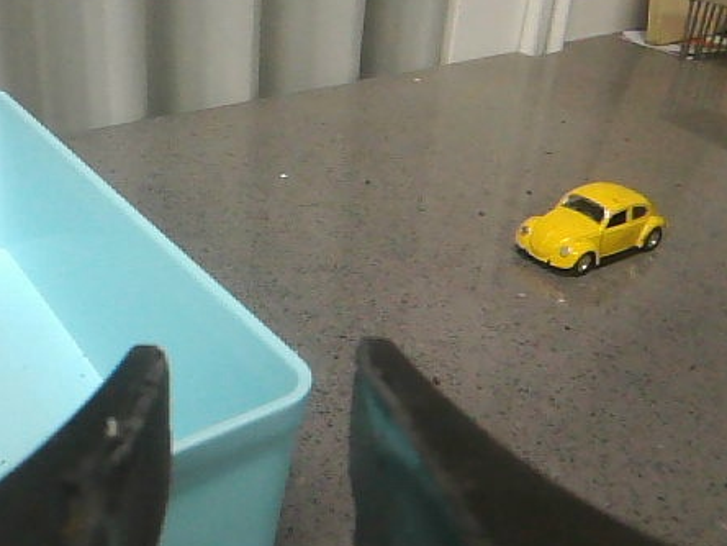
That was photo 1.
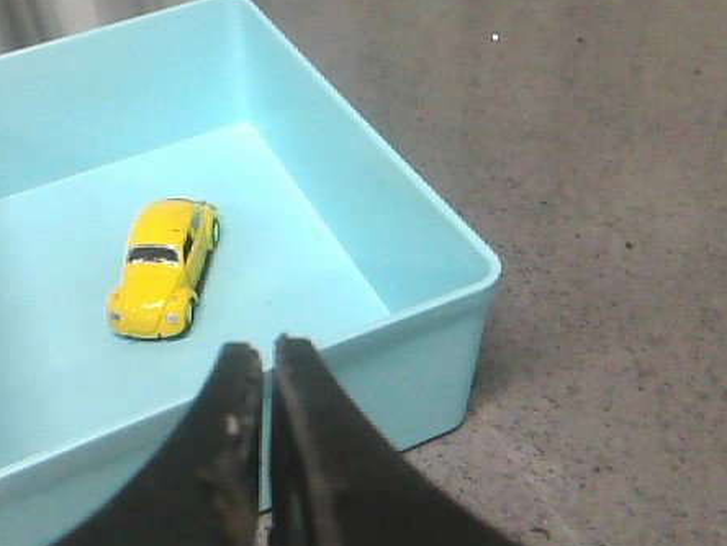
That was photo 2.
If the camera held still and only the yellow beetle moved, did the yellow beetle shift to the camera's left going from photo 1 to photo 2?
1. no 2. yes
2
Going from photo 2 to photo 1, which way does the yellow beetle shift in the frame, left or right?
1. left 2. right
2
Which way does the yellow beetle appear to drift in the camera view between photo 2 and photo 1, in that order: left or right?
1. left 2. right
2
